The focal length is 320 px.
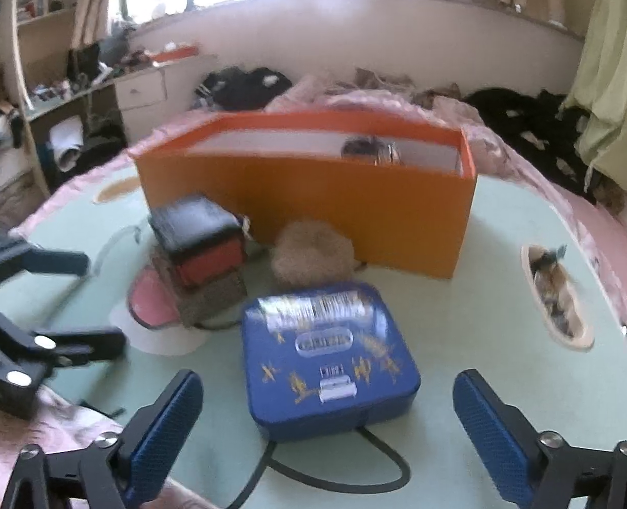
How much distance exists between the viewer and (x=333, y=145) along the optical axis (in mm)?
274

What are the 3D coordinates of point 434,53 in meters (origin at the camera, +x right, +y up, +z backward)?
(0.497, 0.871, -1.079)

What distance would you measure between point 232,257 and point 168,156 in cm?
10.5

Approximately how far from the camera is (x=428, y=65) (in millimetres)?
1119

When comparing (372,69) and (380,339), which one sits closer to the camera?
(380,339)

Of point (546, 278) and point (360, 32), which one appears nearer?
point (546, 278)

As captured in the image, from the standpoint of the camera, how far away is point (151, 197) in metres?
0.229

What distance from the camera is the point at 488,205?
26.1cm

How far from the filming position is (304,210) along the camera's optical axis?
0.183 meters

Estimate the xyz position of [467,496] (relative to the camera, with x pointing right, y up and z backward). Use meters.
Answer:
(0.056, -0.086, -0.079)

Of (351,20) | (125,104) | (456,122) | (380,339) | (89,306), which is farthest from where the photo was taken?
(125,104)

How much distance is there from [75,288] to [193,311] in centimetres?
12.2

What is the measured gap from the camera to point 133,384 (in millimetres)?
126

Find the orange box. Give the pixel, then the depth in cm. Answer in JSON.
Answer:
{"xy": [327, 202], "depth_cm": 17.4}

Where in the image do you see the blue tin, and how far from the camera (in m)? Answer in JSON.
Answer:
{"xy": [329, 360], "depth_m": 0.112}

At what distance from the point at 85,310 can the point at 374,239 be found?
19.2 cm

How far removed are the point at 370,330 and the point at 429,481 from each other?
0.214 ft

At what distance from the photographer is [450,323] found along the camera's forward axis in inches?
5.92

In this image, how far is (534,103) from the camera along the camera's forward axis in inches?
37.64
